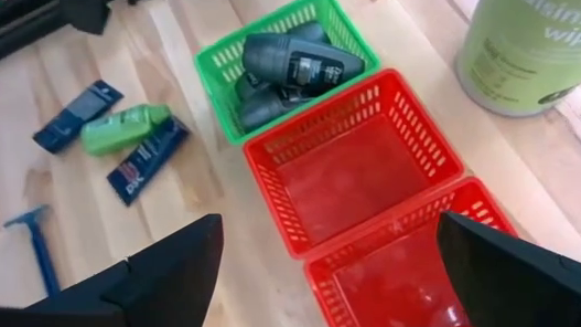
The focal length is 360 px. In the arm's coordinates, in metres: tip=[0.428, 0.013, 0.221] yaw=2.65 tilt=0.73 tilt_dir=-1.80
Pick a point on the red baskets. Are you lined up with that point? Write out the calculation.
Red baskets: pixel (353, 185)
Spot straight below the gripper: (373, 278)
Offset right in the image ≈ -0.014 m
Offset up in the image ≈ 0.086 m
Image right, in the arm's axes = (cos(yaw), sin(yaw)) = (cos(2.65), sin(2.65)) = (-0.882, 0.472)
Image up, in the arm's axes = (-sin(yaw), cos(yaw)) = (-0.472, -0.882)
Move = offset right × image right + offset up × image up = -0.014 × (-0.882, 0.472) + 0.086 × (-0.472, -0.882) = (-0.028, -0.082) m
Goal = tip + move = (0.428, 0.013) + (-0.028, -0.082) = (0.400, -0.069) m
Length of the move = √((-0.028)² + (-0.082)²) = 0.087 m
Lined up (within 0.02 m)? 0.087 ≥ 0.02, so no
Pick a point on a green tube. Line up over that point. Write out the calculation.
Green tube: pixel (120, 128)
Spot straight below the gripper: (373, 278)
Offset right in the image ≈ -0.257 m
Offset up in the image ≈ 0.153 m
Image right, in the arm's axes = (cos(yaw), sin(yaw)) = (cos(2.65), sin(2.65)) = (-0.882, 0.472)
Image up, in the arm's axes = (-sin(yaw), cos(yaw)) = (-0.472, -0.882)
Move = offset right × image right + offset up × image up = -0.257 × (-0.882, 0.472) + 0.153 × (-0.472, -0.882) = (0.154, -0.256) m
Goal = tip + move = (0.428, 0.013) + (0.154, -0.256) = (0.582, -0.243) m
Length of the move = √(0.154² + (-0.256)²) = 0.299 m
Lined up already (within 0.02 m)? 0.299 ≥ 0.02, so no
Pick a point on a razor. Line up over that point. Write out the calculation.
Razor: pixel (35, 238)
Spot straight below the gripper: (373, 278)
Offset right in the image ≈ -0.350 m
Offset up in the image ≈ 0.041 m
Image right, in the arm's axes = (cos(yaw), sin(yaw)) = (cos(2.65), sin(2.65)) = (-0.882, 0.472)
Image up, in the arm's axes = (-sin(yaw), cos(yaw)) = (-0.472, -0.882)
Move = offset right × image right + offset up × image up = -0.350 × (-0.882, 0.472) + 0.041 × (-0.472, -0.882) = (0.289, -0.201) m
Goal = tip + move = (0.428, 0.013) + (0.289, -0.201) = (0.717, -0.188) m
Length of the move = √(0.289² + (-0.201)²) = 0.352 m
Lined up already (within 0.02 m)? 0.352 ≥ 0.02, so no
